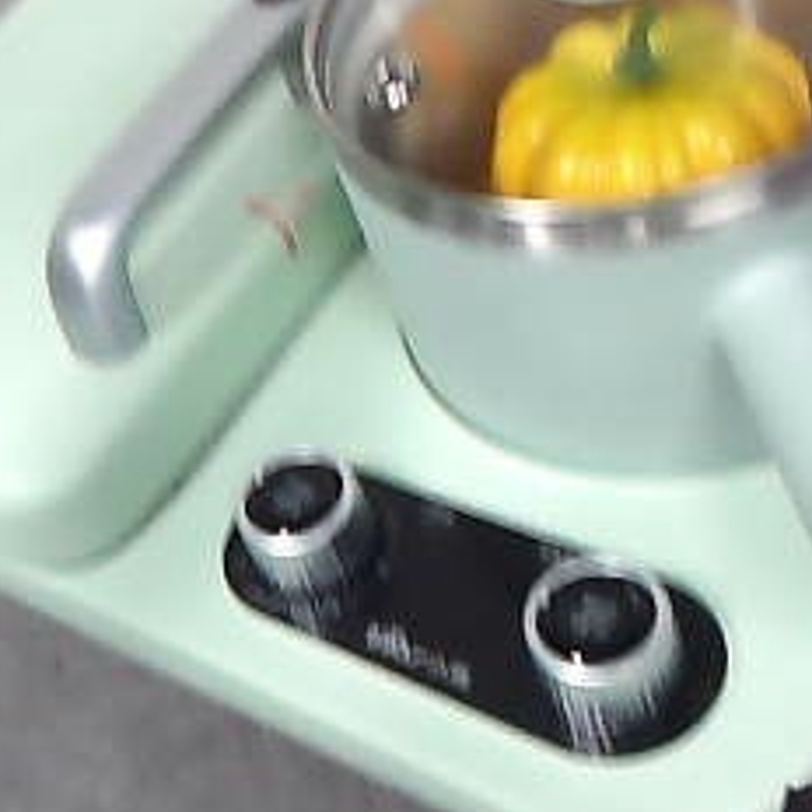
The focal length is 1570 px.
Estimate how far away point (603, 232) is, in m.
0.337
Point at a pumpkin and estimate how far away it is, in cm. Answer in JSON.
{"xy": [645, 103], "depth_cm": 40.0}
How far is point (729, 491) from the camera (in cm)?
38.3
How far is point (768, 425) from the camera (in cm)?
33.5
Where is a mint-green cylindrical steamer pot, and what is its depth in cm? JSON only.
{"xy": [754, 313], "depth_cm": 34.2}
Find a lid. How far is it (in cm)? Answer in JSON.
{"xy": [554, 36], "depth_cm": 43.1}
